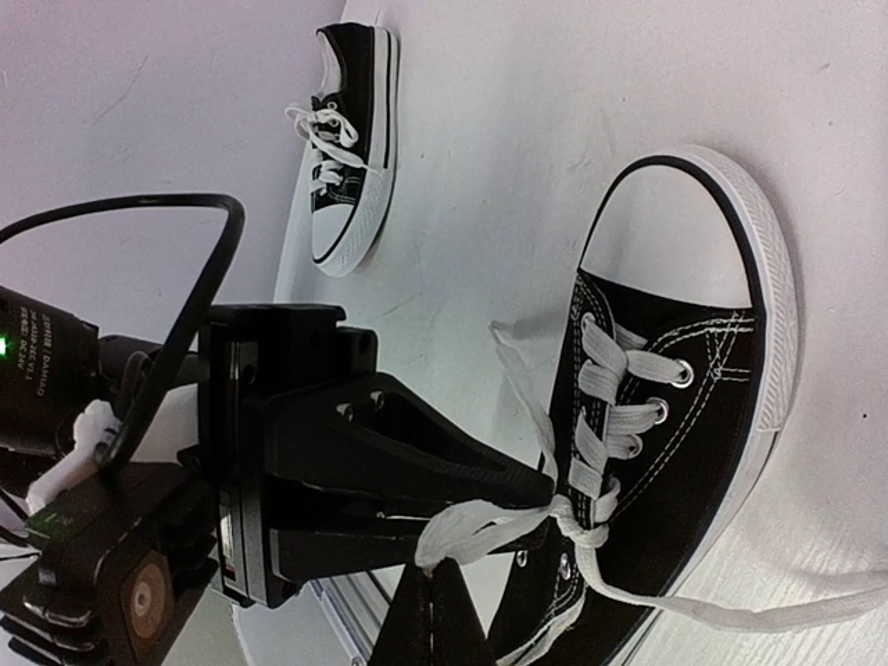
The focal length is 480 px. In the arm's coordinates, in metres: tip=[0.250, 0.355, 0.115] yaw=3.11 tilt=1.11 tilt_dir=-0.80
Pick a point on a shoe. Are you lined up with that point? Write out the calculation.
Shoe: pixel (347, 128)
Spot straight below the gripper: (444, 572)
Offset right in the picture ≈ -0.232 m
Offset up in the picture ≈ 0.280 m
Picture right, in the arm's axes = (cos(yaw), sin(yaw)) = (cos(3.11), sin(3.11)) = (-1.000, 0.032)
Picture up, in the arm's axes = (-sin(yaw), cos(yaw)) = (-0.032, -1.000)
Move = offset right × picture right + offset up × picture up = -0.232 × (-1.000, 0.032) + 0.280 × (-0.032, -1.000) = (0.223, -0.287) m
New position = tip + move = (0.250, 0.355) + (0.223, -0.287) = (0.473, 0.068) m
Length of the move = √(0.223² + (-0.287)²) = 0.363 m
Lined up (within 0.02 m)? 0.363 ≥ 0.02, so no
